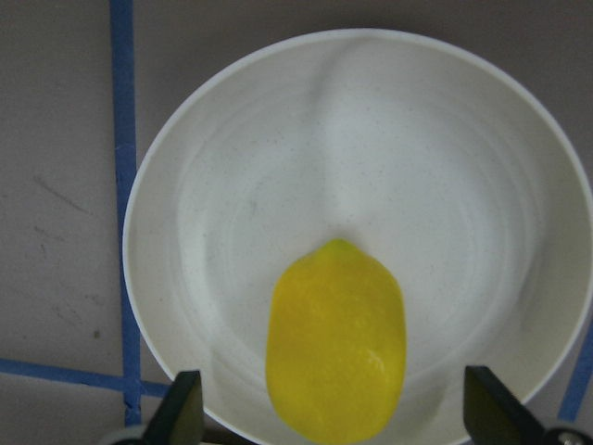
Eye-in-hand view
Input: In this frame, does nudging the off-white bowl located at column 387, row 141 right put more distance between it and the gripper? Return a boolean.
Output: True
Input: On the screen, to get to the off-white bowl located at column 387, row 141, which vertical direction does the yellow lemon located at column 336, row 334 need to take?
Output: Up
